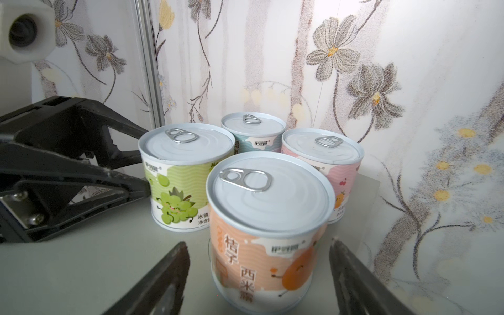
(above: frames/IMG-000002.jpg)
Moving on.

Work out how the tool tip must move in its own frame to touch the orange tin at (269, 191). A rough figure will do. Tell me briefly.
About 0.01 m right, 0.02 m up and 0.02 m forward.
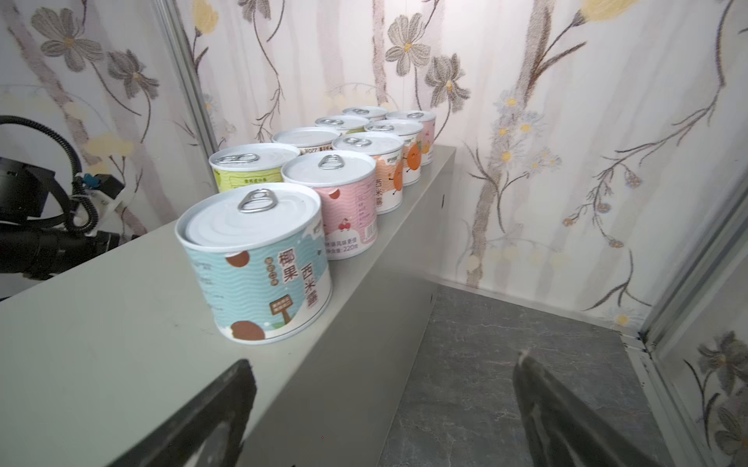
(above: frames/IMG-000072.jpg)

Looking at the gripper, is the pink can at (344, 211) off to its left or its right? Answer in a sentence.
The answer is left.
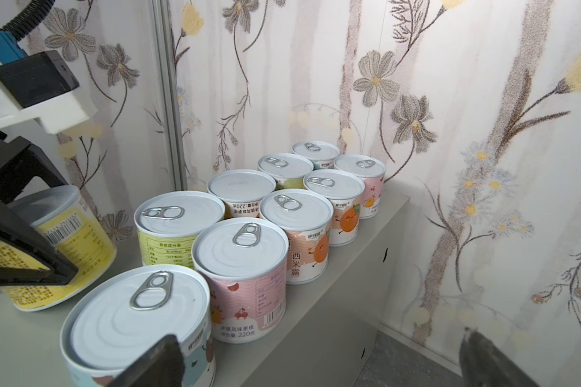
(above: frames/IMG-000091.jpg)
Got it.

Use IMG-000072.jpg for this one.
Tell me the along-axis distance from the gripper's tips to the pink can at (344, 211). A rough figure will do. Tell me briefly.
The pink can at (344, 211): 0.12 m.
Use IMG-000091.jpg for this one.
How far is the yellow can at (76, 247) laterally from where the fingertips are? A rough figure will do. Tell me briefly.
About 0.19 m left, I think.
